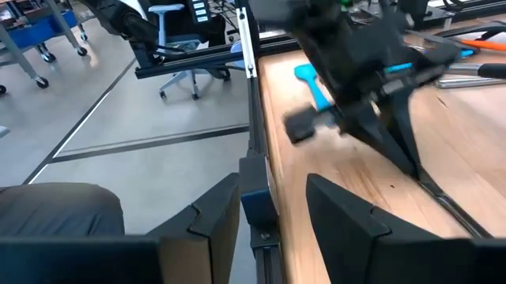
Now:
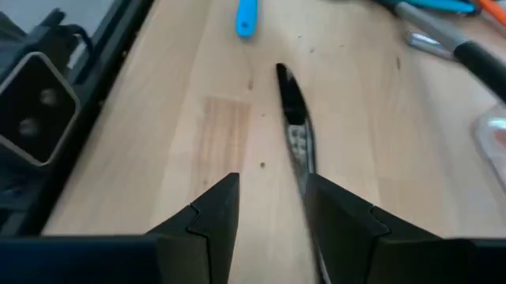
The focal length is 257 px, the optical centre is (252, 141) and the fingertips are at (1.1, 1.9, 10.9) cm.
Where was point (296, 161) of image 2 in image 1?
[413, 176]
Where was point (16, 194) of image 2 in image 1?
[267, 238]
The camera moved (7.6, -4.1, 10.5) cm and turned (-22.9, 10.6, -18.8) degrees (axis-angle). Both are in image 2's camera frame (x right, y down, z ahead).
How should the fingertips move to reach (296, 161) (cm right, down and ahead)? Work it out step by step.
Match in image 1: (413, 176)
Lens distortion: small
With the camera's turn undone = (413, 176) rotated by (22.9, -10.6, 18.8) degrees = (351, 113)
Shift in x = 351 - 296 = 55 px
Pixels from centre = 351 - 252 = 99 px
Depth = (focal length * move right - pixels from centre * move ahead) / shift = (257 * 7.6 - 99 * 10.5) / 55 = (1953.2 - 1039.5) / 55 = 913.7 / 55 = 16.6 cm
Right of the camera = (x - centre x) * depth / focal length = (296 - 252) * 16.6 / 257 = 2.8 cm
Down from the camera = (y - centre y) * depth / focal length = (161 - 141) * 16.6 / 257 = 1.3 cm
Offset = (right, down, depth) - fingertips = (2.8, 1.3, 16.6) - (1.1, 1.9, 10.9) = (1.7, -0.6, 5.7) cm
Between the fingers? no
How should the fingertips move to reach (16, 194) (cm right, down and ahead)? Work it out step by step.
Match in image 1: (267, 238)
Lens distortion: small
With the camera's turn undone = (267, 238) rotated by (22.9, -10.6, 18.8) degrees = (206, 125)
Shift in x = 206 - 16 = 190 px
Pixels from centre = 206 - 252 = -46 px
Depth = (focal length * move right - pixels from centre * move ahead) / shift = (257 * 7.6 - (-46) * 10.5) / 190 = (1953.2 - (-483)) / 190 = 2436.2 / 190 = 12.8 cm
Right of the camera: about -11.9 cm
Down from the camera: about 2.7 cm
Offset = (right, down, depth) - fingertips = (-11.9, 2.7, 12.8) - (1.1, 1.9, 10.9) = (-13.0, 0.8, 1.9) cm
Between the fingers? no
